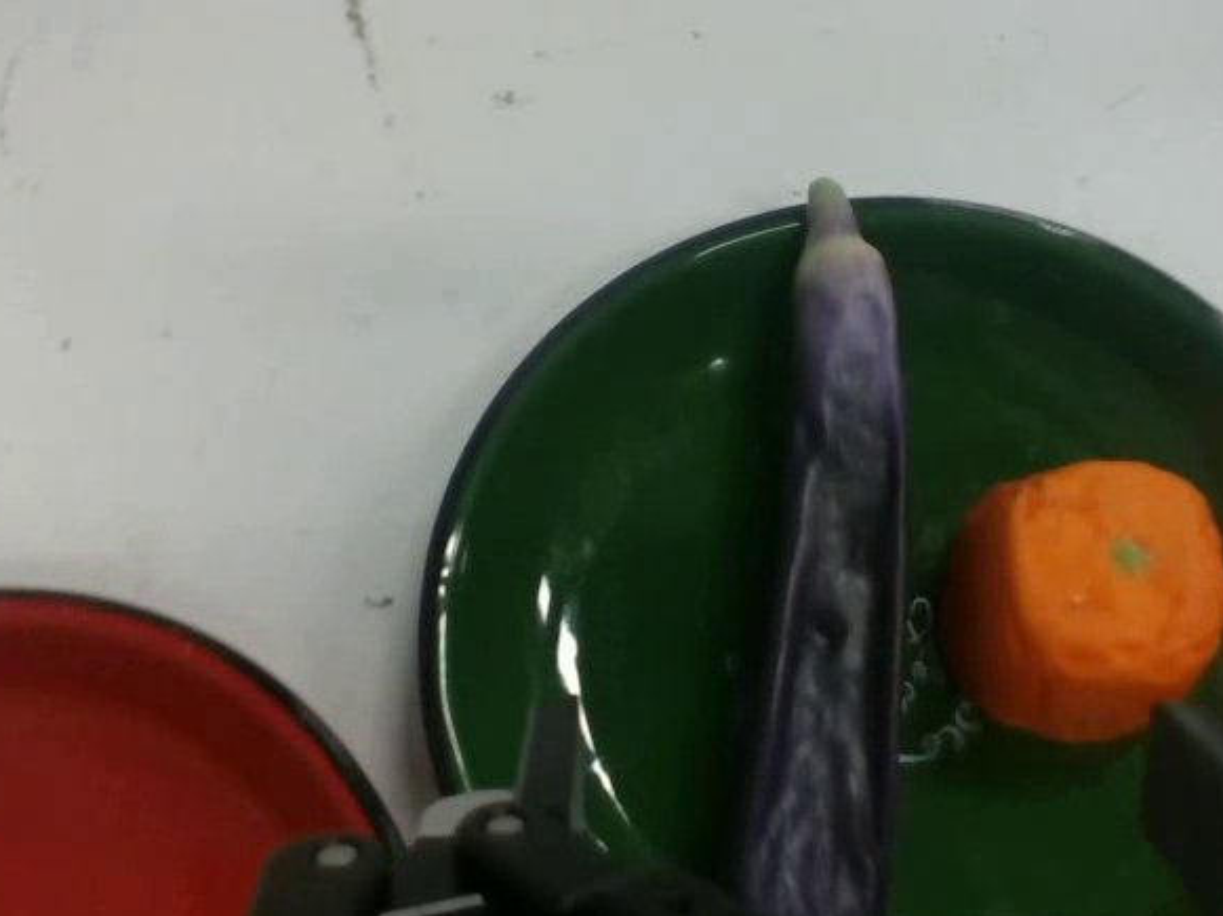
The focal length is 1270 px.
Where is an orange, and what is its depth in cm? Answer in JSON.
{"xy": [1085, 601], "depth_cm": 25.8}
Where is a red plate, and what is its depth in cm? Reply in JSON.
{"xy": [116, 822], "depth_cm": 31.0}
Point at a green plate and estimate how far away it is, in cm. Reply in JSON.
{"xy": [600, 550], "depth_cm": 33.2}
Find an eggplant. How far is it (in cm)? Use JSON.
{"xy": [834, 613], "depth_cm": 28.6}
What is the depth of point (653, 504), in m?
0.337
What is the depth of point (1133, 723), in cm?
26.7
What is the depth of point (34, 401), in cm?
36.8
